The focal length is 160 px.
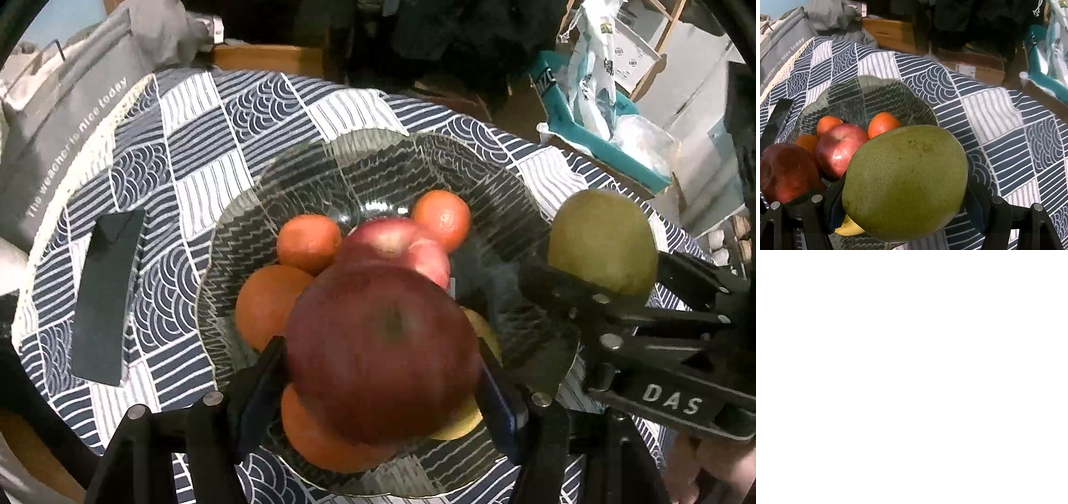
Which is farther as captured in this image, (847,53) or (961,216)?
(847,53)

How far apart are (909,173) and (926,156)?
0.042 ft

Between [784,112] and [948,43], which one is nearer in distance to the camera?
[784,112]

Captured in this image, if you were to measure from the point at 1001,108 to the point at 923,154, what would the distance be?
6.50 inches

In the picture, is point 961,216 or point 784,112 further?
point 784,112

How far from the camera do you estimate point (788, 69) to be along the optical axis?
32.3cm

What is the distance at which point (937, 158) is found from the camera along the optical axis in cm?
8.3

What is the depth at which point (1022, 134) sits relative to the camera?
0.18 meters

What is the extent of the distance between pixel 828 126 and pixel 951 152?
0.18m

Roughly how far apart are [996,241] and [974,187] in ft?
0.14

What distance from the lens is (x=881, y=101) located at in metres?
0.24

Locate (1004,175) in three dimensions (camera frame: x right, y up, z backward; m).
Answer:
(0.109, -0.060, -0.157)

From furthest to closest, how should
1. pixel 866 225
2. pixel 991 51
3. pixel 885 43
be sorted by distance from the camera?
pixel 885 43 > pixel 991 51 > pixel 866 225

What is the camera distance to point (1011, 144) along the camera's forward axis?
17.4 centimetres

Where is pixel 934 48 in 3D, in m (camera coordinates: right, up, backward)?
(0.104, 0.386, -0.715)

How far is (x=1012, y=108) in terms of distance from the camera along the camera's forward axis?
19.0 centimetres

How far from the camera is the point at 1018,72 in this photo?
14.65 inches

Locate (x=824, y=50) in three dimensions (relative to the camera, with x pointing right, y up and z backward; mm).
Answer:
(-226, 192, -320)

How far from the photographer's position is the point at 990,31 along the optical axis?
418 mm

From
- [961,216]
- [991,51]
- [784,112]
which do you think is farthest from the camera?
[991,51]

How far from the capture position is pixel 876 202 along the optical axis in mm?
72

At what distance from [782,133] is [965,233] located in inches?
14.96
